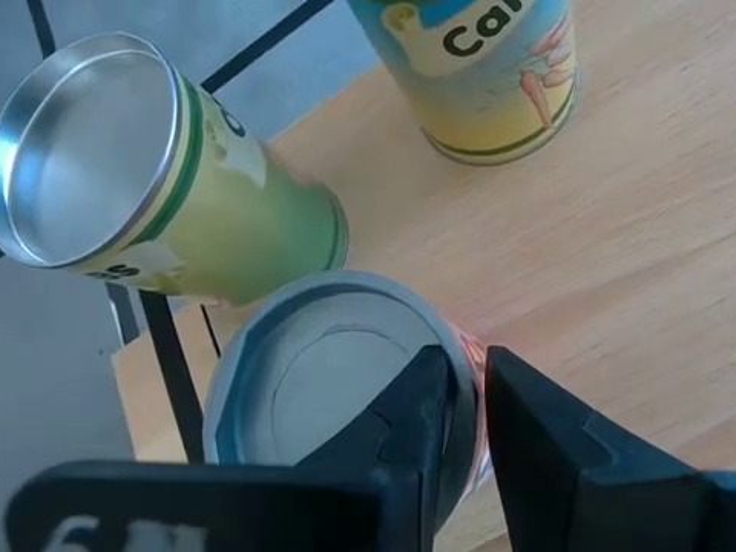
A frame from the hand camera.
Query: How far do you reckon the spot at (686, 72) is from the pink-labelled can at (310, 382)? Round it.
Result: 0.17 metres
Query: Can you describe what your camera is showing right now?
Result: Three cylindrical cans are on or by a light wooden surface, seen from above, with black gripper fingers closing around the rim of the nearest one.
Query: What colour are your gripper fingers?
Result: Black.
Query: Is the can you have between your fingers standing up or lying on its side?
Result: It is standing upright.
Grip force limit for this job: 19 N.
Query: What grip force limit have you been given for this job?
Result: The grip force limit is 19 N.
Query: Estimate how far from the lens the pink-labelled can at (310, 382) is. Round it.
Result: 0.12 metres
